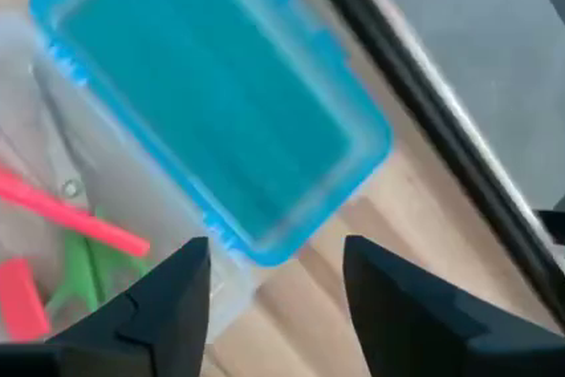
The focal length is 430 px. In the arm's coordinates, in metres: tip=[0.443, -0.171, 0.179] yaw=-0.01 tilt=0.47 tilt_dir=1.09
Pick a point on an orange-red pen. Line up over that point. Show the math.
Orange-red pen: at (28, 195)
Going straight down, the gripper lands at: (200, 223)
Gap right in the picture ≈ -0.100 m
Gap up in the picture ≈ 0.016 m
Picture right, in the arm's axes = (cos(yaw), sin(yaw)) = (cos(-0.01), sin(-0.01)) = (1.000, -0.010)
Picture up, in the arm's axes = (-sin(yaw), cos(yaw)) = (0.010, 1.000)
Move = gap right × picture right + gap up × picture up = -0.100 × (1.000, -0.010) + 0.016 × (0.010, 1.000) = (-0.100, 0.017) m
Target = tip + move = (0.443, -0.171) + (-0.100, 0.017) = (0.343, -0.154) m
Length of the move = √((-0.100)² + 0.017²) = 0.101 m
Lined up before the move (within 0.02 m)? 0.101 ≥ 0.02, so no
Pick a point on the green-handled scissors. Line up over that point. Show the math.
Green-handled scissors: at (80, 266)
Going straight down, the gripper lands at: (200, 223)
Gap right in the picture ≈ -0.072 m
Gap up in the picture ≈ -0.026 m
Picture right, in the arm's axes = (cos(yaw), sin(yaw)) = (cos(-0.01), sin(-0.01)) = (1.000, -0.010)
Picture up, in the arm's axes = (-sin(yaw), cos(yaw)) = (0.010, 1.000)
Move = gap right × picture right + gap up × picture up = -0.072 × (1.000, -0.010) + (-0.026) × (0.010, 1.000) = (-0.072, -0.025) m
Target = tip + move = (0.443, -0.171) + (-0.072, -0.025) = (0.371, -0.196) m
Length of the move = √((-0.072)² + (-0.025)²) = 0.076 m
Lined up before the move (within 0.02 m)? 0.076 ≥ 0.02, so no
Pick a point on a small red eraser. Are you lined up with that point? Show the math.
Small red eraser: at (16, 298)
Going straight down, the gripper lands at: (200, 223)
Gap right in the picture ≈ -0.107 m
Gap up in the picture ≈ -0.043 m
Picture right, in the arm's axes = (cos(yaw), sin(yaw)) = (cos(-0.01), sin(-0.01)) = (1.000, -0.010)
Picture up, in the arm's axes = (-sin(yaw), cos(yaw)) = (0.010, 1.000)
Move = gap right × picture right + gap up × picture up = -0.107 × (1.000, -0.010) + (-0.043) × (0.010, 1.000) = (-0.107, -0.042) m
Target = tip + move = (0.443, -0.171) + (-0.107, -0.042) = (0.336, -0.213) m
Length of the move = √((-0.107)² + (-0.042)²) = 0.115 m
Lined up (within 0.02 m)? 0.115 ≥ 0.02, so no
